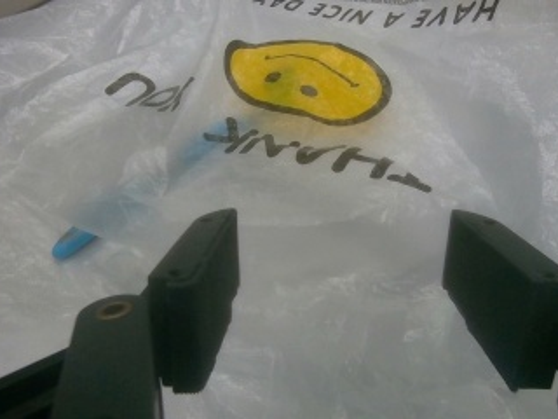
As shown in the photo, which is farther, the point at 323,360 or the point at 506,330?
the point at 323,360

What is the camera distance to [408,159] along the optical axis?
0.203m

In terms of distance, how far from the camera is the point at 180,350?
70 millimetres

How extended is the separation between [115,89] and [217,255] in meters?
0.238

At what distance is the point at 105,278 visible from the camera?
18.9 centimetres

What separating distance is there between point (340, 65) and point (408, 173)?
11.3 cm

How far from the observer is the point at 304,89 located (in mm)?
256

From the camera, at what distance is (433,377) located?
0.154m

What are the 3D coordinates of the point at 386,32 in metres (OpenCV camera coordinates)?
(0.082, -0.134, 0.281)

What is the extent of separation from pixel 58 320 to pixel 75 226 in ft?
0.168

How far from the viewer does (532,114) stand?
18.5cm

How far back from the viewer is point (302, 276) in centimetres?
18.2

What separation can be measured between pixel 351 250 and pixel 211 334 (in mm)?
119

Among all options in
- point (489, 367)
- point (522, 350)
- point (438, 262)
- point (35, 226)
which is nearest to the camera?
point (522, 350)

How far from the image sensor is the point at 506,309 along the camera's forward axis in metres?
0.072

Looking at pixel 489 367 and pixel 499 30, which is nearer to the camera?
pixel 489 367

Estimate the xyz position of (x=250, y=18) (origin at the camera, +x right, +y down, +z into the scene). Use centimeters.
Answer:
(-2.4, -16.3, 32.6)
